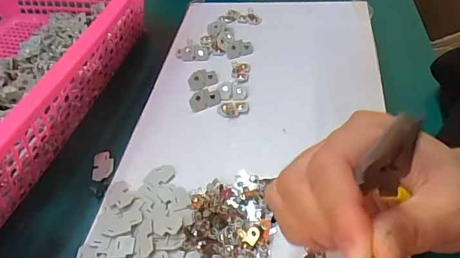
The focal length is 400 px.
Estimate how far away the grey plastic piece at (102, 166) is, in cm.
32.8
